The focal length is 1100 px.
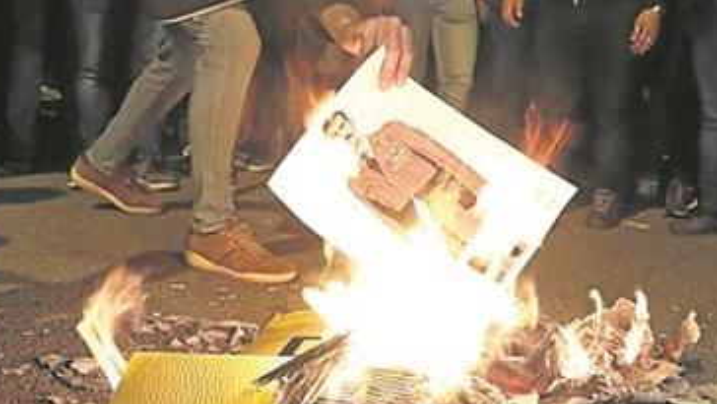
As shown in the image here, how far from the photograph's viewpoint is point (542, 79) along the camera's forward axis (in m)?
5.08

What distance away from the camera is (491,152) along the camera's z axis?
295 cm

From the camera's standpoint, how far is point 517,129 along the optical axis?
5.26 meters

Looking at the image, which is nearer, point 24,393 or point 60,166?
point 24,393

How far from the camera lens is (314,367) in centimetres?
224

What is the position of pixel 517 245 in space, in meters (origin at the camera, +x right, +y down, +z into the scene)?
(0.41, 0.11, 2.89)

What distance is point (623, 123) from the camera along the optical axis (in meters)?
4.92

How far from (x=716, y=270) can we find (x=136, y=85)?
232 centimetres

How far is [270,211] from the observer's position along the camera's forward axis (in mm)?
4740

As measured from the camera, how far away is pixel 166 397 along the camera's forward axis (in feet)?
6.95

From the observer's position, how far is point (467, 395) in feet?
8.80

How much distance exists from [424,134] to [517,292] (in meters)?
0.85

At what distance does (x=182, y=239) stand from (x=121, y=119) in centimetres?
55

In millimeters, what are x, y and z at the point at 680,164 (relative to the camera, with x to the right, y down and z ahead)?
(1494, -176, 5101)

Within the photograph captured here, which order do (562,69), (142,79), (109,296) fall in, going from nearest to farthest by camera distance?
(109,296) < (142,79) < (562,69)

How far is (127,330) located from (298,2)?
73.5 inches

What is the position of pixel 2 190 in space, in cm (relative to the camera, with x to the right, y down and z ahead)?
(-150, -5, 468)

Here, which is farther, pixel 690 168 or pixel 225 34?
pixel 690 168

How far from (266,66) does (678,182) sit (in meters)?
2.08

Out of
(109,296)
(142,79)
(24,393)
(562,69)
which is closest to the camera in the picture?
(24,393)

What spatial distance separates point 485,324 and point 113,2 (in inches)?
114

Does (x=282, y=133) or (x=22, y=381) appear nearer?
(x=22, y=381)

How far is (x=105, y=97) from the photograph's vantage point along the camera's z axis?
505 cm
